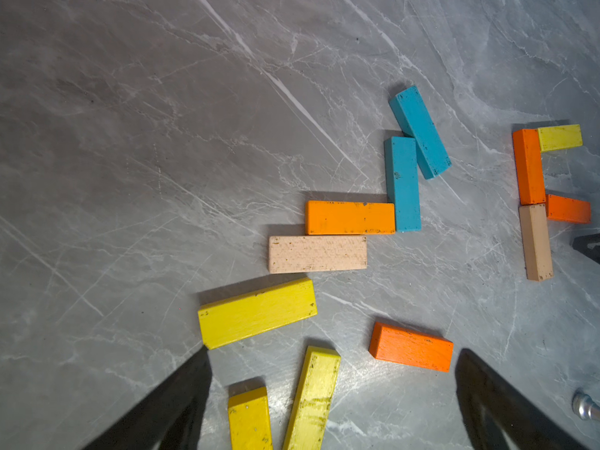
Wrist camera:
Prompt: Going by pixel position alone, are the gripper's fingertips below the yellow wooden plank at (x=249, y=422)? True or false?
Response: False.

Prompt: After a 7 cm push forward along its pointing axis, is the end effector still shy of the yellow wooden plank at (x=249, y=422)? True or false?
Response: false

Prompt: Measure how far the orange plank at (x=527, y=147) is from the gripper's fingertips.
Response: My estimate: 0.355 m.

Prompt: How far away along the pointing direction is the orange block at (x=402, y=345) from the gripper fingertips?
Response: 0.102 m in the pointing direction.

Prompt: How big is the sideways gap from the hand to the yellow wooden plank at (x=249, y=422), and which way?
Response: Just about 0.066 m left.

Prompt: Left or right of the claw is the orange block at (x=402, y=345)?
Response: Right, judging by the image.

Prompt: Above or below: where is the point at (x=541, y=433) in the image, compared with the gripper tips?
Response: In the image, the point at (x=541, y=433) is below the gripper tips.

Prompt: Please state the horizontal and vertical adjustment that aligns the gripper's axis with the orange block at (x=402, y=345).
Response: Move 0.063 m right and 0.120 m down.

